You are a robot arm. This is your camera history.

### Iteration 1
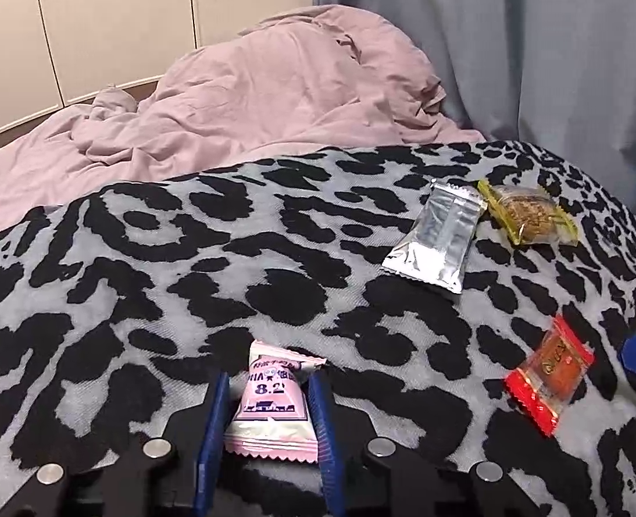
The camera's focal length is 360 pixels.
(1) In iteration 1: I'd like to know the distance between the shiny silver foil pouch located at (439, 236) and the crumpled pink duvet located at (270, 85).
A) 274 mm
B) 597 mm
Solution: B

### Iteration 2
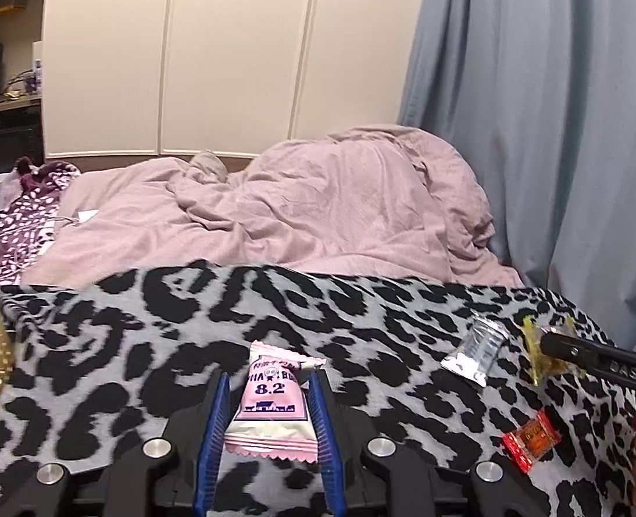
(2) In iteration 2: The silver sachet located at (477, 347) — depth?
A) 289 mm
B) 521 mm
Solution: A
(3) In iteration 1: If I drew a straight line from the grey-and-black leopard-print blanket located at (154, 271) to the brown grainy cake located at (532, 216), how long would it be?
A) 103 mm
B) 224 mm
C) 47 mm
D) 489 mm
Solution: B
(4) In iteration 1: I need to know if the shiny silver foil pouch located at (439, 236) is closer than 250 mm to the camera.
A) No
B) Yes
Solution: B
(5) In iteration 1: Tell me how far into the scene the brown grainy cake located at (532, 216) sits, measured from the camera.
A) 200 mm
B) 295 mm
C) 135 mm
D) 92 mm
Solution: A
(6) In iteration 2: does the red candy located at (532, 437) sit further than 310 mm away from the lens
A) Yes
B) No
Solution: B
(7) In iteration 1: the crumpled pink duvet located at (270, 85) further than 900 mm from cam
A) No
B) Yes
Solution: A
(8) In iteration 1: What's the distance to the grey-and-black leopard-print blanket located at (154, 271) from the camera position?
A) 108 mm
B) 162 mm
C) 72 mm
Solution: B
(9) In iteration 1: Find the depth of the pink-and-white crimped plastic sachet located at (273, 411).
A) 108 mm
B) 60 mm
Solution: A
